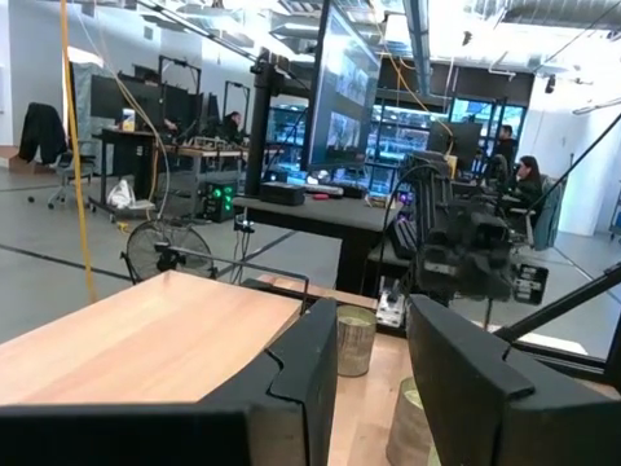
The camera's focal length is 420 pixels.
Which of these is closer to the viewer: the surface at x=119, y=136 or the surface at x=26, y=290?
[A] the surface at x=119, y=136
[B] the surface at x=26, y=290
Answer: B
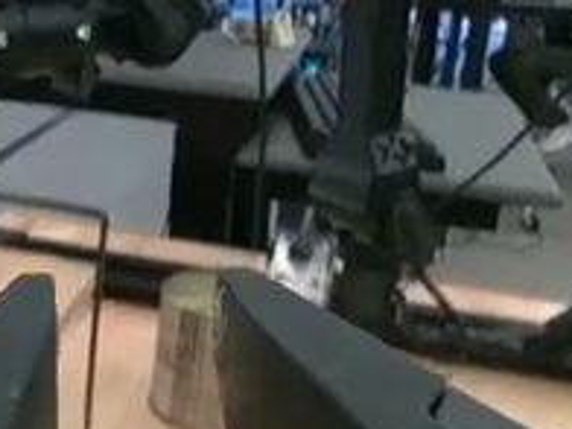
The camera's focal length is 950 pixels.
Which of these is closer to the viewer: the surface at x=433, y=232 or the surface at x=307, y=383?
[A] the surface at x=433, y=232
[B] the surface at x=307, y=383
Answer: B
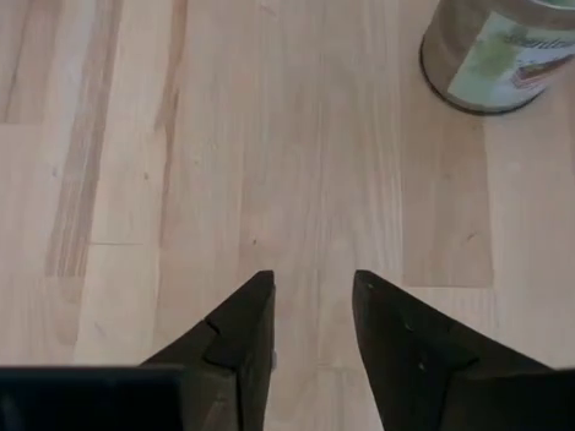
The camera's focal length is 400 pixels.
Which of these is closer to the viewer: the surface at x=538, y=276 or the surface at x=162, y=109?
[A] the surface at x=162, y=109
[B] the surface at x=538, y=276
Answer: B
